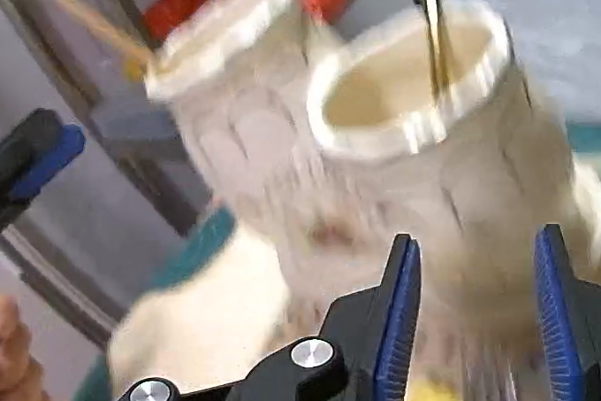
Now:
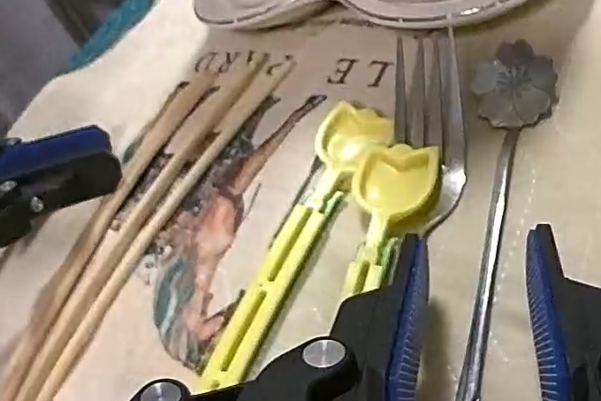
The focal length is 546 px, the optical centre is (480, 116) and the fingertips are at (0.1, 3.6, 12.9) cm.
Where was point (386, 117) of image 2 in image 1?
[457, 394]
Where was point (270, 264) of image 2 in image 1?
out of view
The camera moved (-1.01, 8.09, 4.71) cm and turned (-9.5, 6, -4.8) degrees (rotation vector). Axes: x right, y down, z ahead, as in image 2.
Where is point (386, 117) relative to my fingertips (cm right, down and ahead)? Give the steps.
Match in image 1: (457, 394)
Lens distortion: too large to triangulate
Depth by eye ≈ 18.2 cm
Right of the camera = (x − centre x) × depth ÷ focal length = (386 − 480) × 18.2 ÷ 546 = -3.1 cm
Down from the camera = (y − centre y) × depth ÷ focal length = (117 − 116) × 18.2 ÷ 546 = 0.0 cm
Offset = (right, down, depth) − fingertips = (-3.1, 0.0, 18.2) − (0.1, 3.6, 12.9) = (-3.2, -3.6, 5.3) cm
Is that point where the fingertips would close? no
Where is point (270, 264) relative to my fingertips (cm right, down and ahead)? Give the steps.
Match in image 1: out of view, so can't triangulate
Depth by eye ≈ 14.2 cm
Right of the camera ≈ -5.9 cm
Down from the camera ≈ 4.2 cm
Offset = (right, down, depth) − fingertips = (-5.9, 4.2, 14.2) − (0.1, 3.6, 12.9) = (-6.0, 0.6, 1.3) cm
Is that point where the fingertips would close? no
